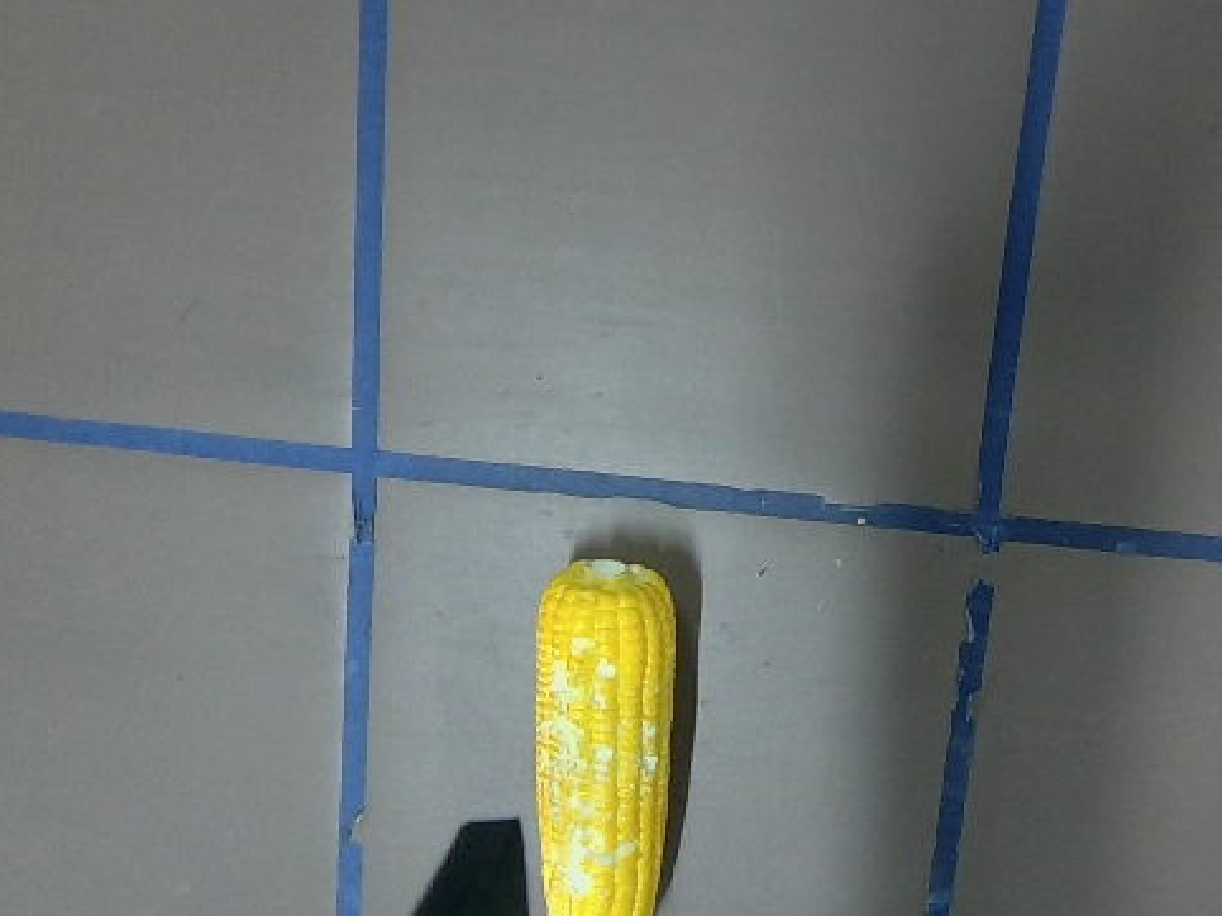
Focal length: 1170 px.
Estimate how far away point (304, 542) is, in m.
0.456
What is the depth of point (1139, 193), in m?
0.421
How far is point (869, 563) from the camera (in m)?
0.449
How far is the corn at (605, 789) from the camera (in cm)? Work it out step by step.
Real size ≈ 4.6 cm
Endpoints: (537, 789), (666, 789)
Size in pixels = 666 − 537 = 129 px
Depth = focal length × real size ÷ size in pixels = 1170 × 4.6 ÷ 129 = 41.7 cm
